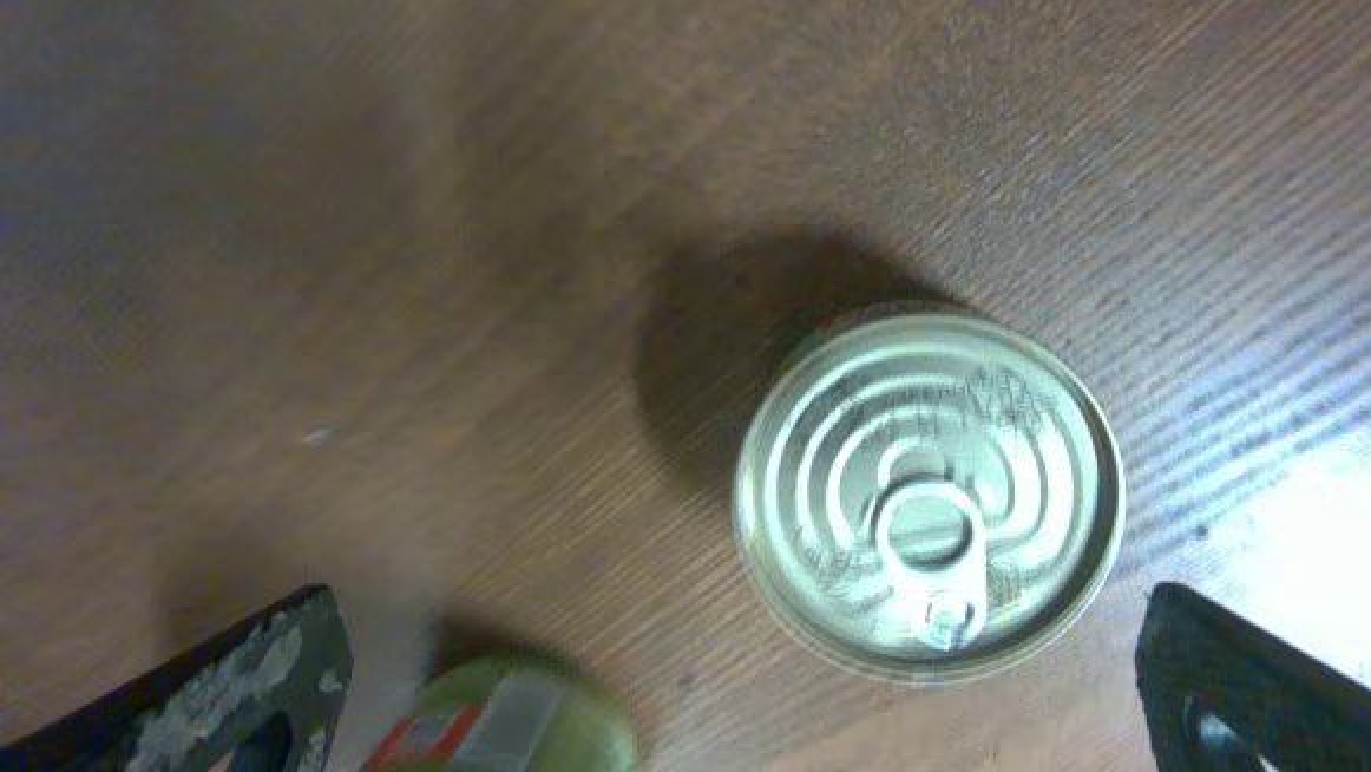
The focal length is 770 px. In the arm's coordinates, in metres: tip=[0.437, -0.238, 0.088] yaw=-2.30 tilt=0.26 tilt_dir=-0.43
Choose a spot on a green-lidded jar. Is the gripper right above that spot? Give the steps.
Green-lidded jar: pixel (510, 716)
Where the gripper would land: (772, 469)
Gap right in the image ≈ -0.063 m
Gap up in the image ≈ -0.069 m
Image right, in the arm's axes = (cos(yaw), sin(yaw)) = (cos(-2.30), sin(-2.30)) = (-0.666, -0.746)
Image up, in the arm's axes = (-sin(yaw), cos(yaw)) = (0.746, -0.666)
Move = gap right * image right + gap up * image up = -0.063 * (-0.666, -0.746) + (-0.069) * (0.746, -0.666) = (-0.010, 0.093) m
Goal = tip + move = (0.437, -0.238) + (-0.010, 0.093) = (0.427, -0.145) m
Length of the move = sqrt((-0.010)^2 + 0.093^2) = 0.094 m
Lined up (within 0.02 m)? 0.094 >= 0.02, so no
